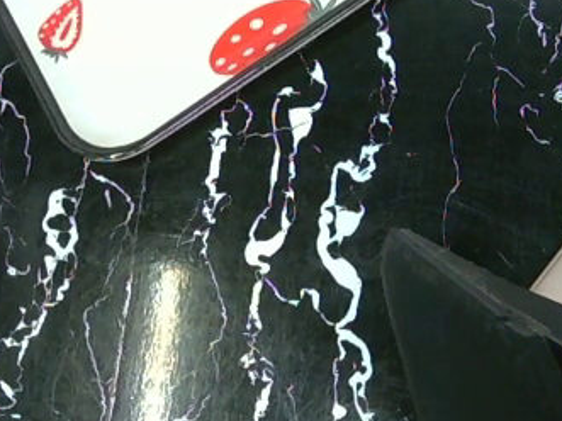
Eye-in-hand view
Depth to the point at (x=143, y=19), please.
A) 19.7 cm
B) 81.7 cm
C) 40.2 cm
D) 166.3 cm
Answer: C
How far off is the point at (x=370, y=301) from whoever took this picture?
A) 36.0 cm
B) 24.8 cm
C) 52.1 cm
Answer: A
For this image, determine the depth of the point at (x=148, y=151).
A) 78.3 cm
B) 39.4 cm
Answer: B
